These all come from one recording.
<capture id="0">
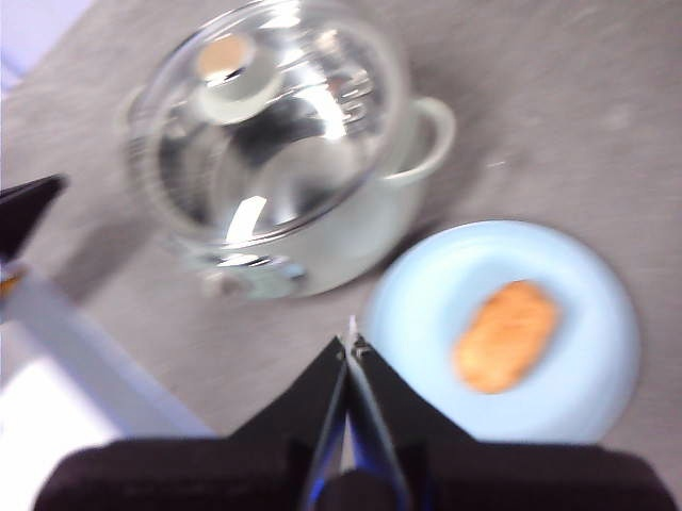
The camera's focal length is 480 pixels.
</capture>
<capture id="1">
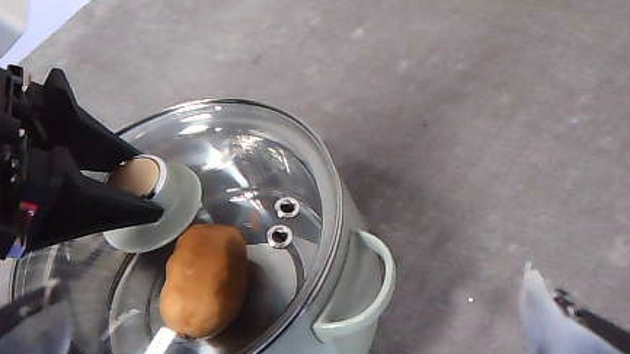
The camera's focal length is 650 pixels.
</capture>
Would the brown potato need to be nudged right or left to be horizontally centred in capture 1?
Right.
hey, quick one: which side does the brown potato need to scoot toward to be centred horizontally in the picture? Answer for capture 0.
Left.
